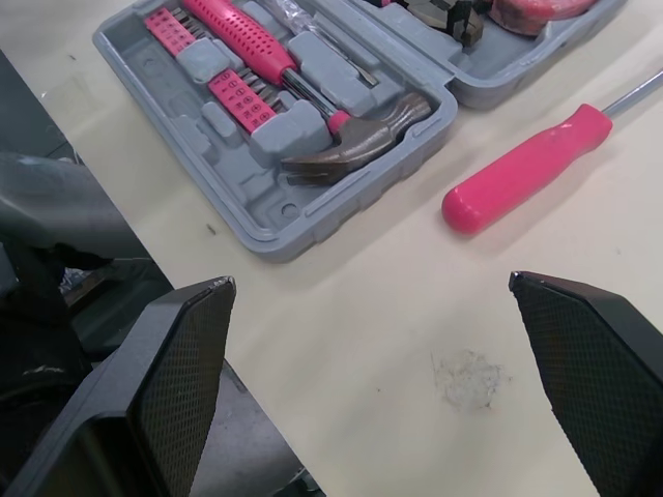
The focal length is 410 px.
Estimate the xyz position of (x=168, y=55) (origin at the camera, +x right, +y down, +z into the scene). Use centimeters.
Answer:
(-10.0, -11.7, 24.3)

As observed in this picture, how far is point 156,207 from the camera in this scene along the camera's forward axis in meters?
0.214

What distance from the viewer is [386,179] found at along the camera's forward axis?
0.608 ft

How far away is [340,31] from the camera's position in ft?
0.733

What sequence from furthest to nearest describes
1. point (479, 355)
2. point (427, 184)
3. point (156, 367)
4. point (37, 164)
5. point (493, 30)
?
1. point (37, 164)
2. point (493, 30)
3. point (427, 184)
4. point (479, 355)
5. point (156, 367)

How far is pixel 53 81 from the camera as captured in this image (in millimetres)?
268

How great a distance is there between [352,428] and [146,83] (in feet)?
0.722

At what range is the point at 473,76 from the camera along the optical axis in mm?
209

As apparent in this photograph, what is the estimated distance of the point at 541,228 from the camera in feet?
0.597

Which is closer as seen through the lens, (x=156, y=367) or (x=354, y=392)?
(x=156, y=367)

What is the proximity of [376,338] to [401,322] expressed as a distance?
13mm

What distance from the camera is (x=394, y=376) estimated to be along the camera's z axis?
0.166m

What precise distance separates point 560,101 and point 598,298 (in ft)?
0.558

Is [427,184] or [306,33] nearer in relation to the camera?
[427,184]

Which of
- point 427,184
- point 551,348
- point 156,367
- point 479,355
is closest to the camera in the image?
point 156,367

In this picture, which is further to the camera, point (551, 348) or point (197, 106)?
point (197, 106)

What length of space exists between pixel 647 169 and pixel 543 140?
5.4 cm

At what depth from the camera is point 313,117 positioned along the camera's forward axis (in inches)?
7.86

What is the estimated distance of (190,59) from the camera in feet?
0.737

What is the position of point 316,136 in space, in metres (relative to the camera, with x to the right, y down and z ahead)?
(-0.008, -0.055, 0.197)

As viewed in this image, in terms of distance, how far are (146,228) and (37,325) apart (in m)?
0.098

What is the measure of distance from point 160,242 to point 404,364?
13.3cm

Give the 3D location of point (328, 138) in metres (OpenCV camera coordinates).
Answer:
(-0.002, -0.055, 0.200)
